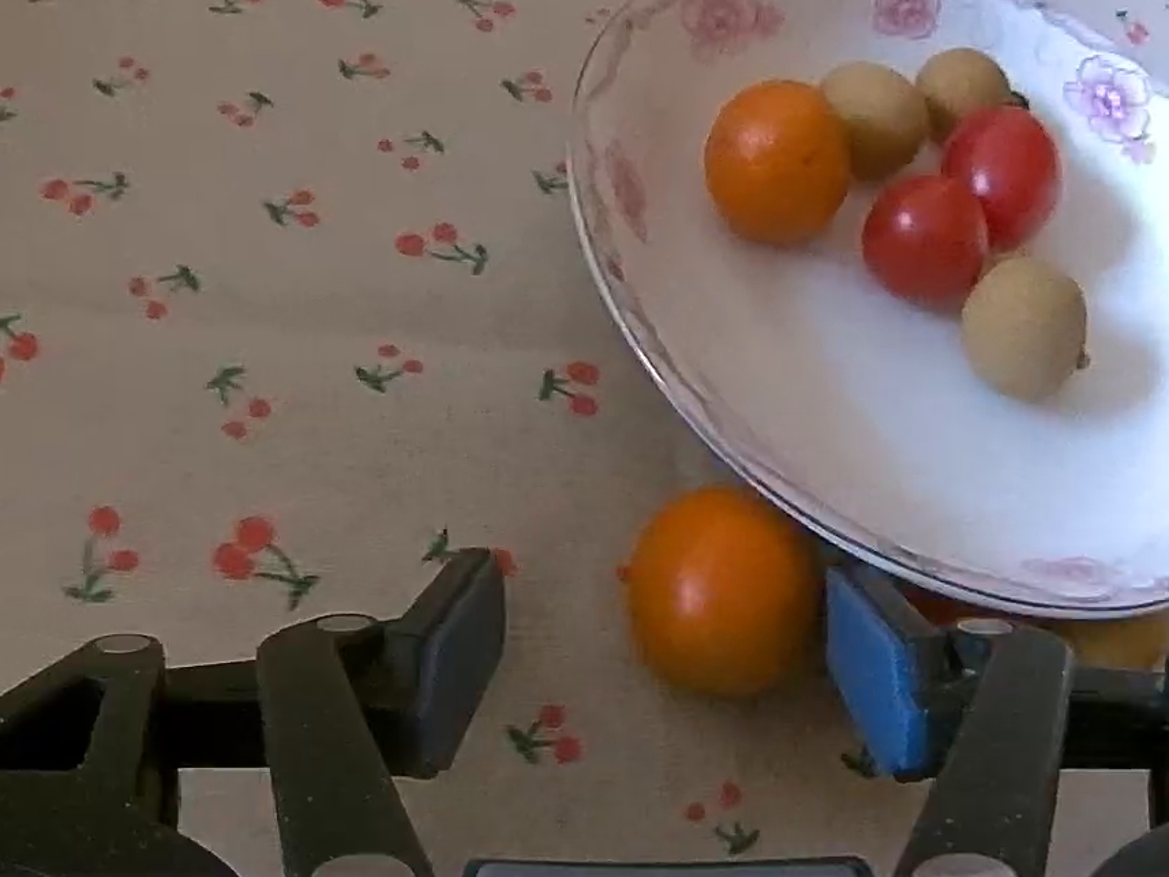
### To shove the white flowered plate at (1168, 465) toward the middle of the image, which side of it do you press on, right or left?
right

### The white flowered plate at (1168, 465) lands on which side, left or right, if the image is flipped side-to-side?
left

